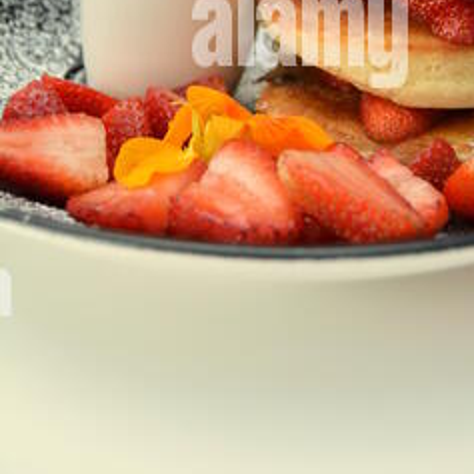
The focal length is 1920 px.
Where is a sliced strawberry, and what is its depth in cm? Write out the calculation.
Position in the image: (349, 197)
Opposite edges: (279, 161), (421, 235)
Span in pixels = √((421 − 279)² + (235 − 161)²) = 160 px
True span ≈ 4.3 cm
Distance from the camera = focal length × true span / span in pixels = 1920 × 4.3 / 160 = 51.6 cm
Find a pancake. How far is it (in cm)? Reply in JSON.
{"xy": [431, 61], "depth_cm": 58.1}
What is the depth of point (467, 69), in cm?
58.7
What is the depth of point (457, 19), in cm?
58.2
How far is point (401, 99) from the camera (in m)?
0.584
